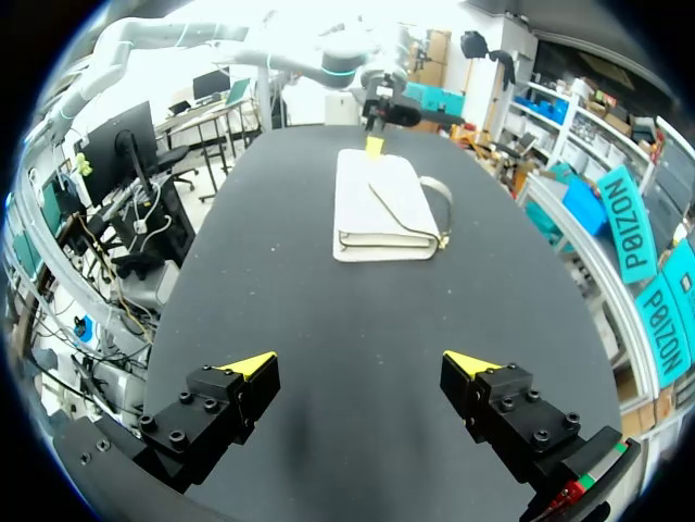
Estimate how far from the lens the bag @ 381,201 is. 0.292m
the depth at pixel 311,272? 0.278m
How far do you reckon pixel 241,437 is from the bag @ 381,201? 0.286m
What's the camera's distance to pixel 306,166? 0.465m
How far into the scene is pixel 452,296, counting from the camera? 0.271m
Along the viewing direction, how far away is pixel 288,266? 0.280m
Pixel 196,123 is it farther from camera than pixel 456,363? yes
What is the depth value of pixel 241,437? 0.062m
